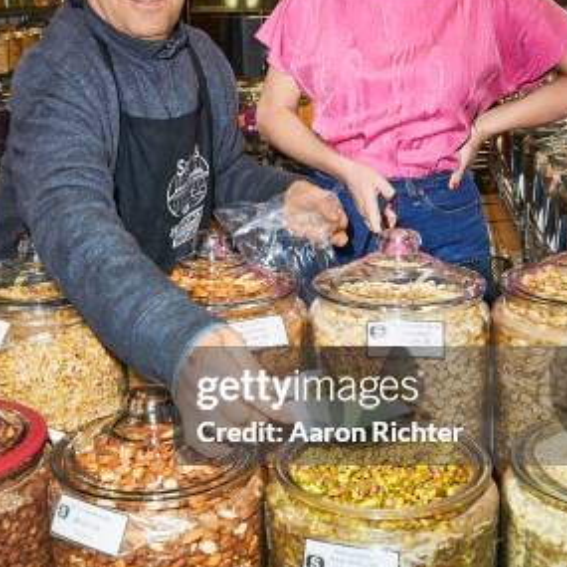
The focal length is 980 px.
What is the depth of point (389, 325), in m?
1.280
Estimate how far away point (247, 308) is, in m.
1.353
